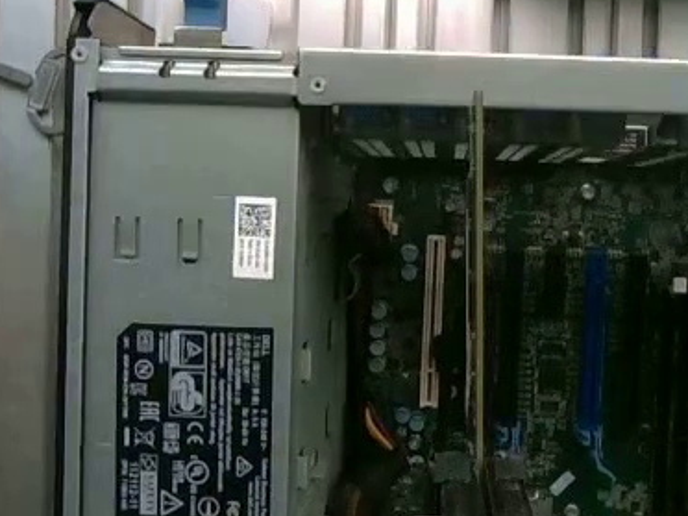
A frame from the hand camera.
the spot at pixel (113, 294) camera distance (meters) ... 0.241
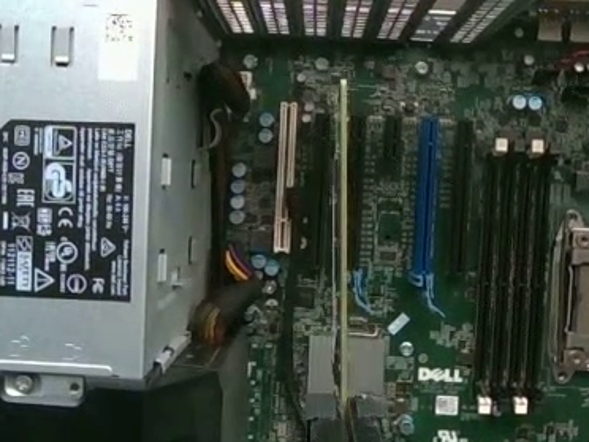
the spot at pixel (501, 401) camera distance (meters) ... 0.356
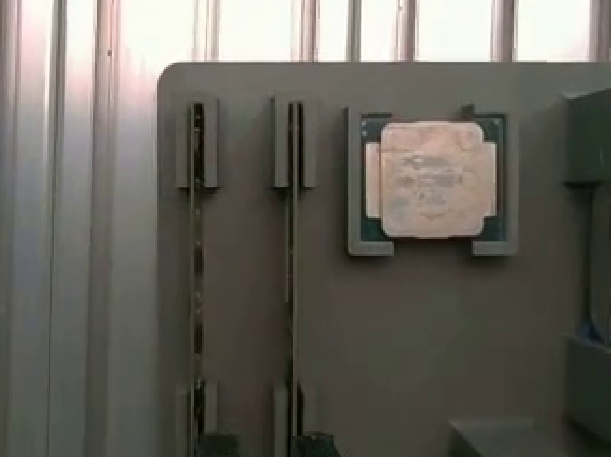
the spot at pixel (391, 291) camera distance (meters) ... 0.295
